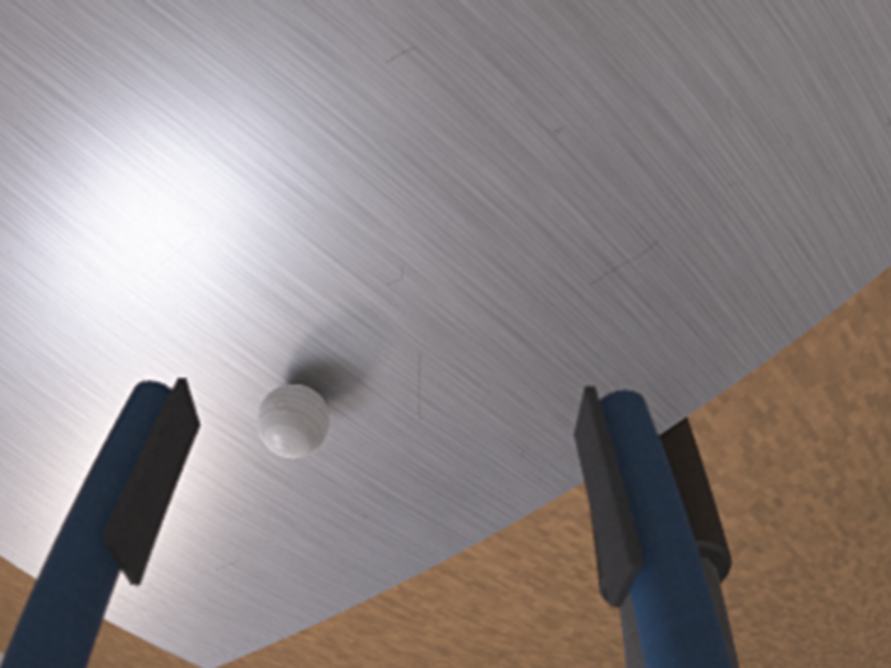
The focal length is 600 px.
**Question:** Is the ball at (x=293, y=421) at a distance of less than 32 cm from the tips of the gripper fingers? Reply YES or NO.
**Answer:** YES

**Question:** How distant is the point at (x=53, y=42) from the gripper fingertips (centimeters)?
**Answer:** ~21.3 cm

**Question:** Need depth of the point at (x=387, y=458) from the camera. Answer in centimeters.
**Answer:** ~32.0 cm

